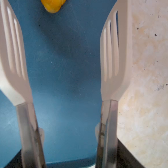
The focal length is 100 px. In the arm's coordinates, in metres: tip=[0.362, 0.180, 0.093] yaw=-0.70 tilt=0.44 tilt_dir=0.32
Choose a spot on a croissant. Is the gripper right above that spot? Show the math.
Croissant: pixel (51, 4)
Spot straight below the gripper: (60, 109)
Gap right in the image ≈ -0.013 m
Gap up in the image ≈ 0.138 m
Image right, in the arm's axes = (cos(yaw), sin(yaw)) = (cos(-0.70), sin(-0.70)) = (0.765, -0.644)
Image up, in the arm's axes = (-sin(yaw), cos(yaw)) = (0.644, 0.765)
Move = gap right × image right + gap up × image up = -0.013 × (0.765, -0.644) + 0.138 × (0.644, 0.765) = (0.079, 0.114) m
Target = tip + move = (0.362, 0.180) + (0.079, 0.114) = (0.441, 0.294) m
Distance to move = √(0.079² + 0.114²) = 0.139 m
Lined up (within 0.02 m)? 0.139 ≥ 0.02, so no
